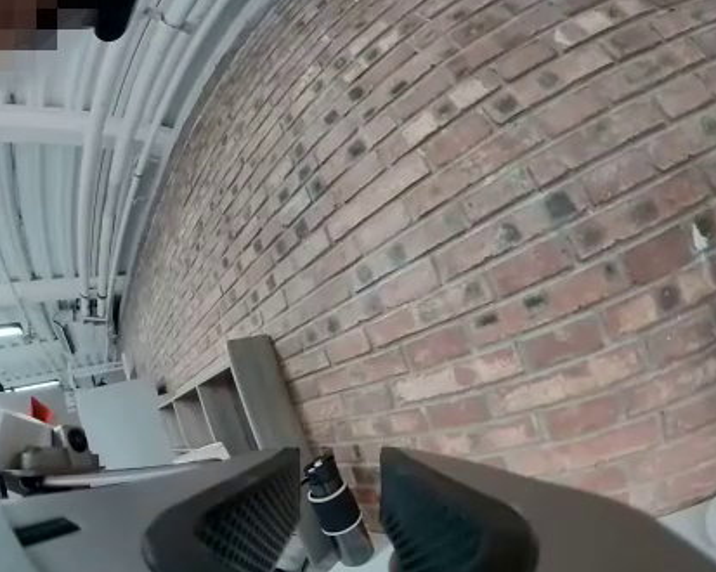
**If I'm looking through this camera, how far away is pixel <368, 200>? Give it in centimeters.**
about 50.2 cm

**Need depth of pixel <286, 208> from the camera. Give it in centimeters.**
about 63.5 cm

**In terms of distance from the camera, does pixel <519, 108> exceed pixel <477, 472>? Yes or no?**
yes

**Length of the straight line joining pixel <286, 208> and pixel <233, 99>? Give it in centimeters.**
about 59.6 cm

**What depth does the camera see pixel <548, 481> at? Give it in centimeters.**
about 30.2 cm

**What distance is there between pixel <266, 404> and pixel <368, 200>? Give it in centimeters.**
about 51.1 cm

**I'd like the distance from the camera to pixel <233, 99>. Give it in centimeters.**
about 81.8 cm

**how far away is pixel <266, 404> from the camera in this shot
Give it in centimeters.**
about 56.3 cm

